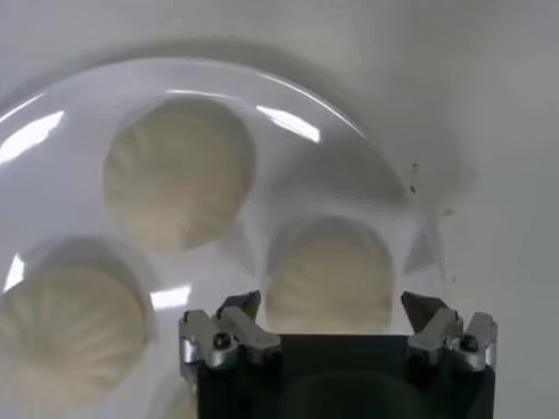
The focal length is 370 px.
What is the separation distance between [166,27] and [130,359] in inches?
8.20

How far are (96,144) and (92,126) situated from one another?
0.40 inches

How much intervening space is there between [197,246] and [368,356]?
0.13 m

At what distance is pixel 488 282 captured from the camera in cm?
25.9

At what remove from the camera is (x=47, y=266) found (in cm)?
23.7

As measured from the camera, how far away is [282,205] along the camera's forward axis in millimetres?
246

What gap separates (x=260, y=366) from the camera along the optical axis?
14.3 centimetres

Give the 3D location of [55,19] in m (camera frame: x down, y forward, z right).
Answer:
(-0.117, 0.243, -0.138)

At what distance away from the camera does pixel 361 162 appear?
238mm

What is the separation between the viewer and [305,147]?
238 mm

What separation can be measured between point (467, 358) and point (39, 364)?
22.6 centimetres

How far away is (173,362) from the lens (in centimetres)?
25.7

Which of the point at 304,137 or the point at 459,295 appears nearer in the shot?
the point at 304,137

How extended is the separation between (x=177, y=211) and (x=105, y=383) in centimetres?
10.9

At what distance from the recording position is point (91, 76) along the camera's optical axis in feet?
0.71

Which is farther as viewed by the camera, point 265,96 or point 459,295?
point 459,295

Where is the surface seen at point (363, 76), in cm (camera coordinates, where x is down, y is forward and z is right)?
(-9.2, 25.3, 5.9)

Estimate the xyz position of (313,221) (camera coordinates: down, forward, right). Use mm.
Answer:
(8, 246, 23)

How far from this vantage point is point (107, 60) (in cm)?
24.5

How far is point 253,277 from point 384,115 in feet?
0.47
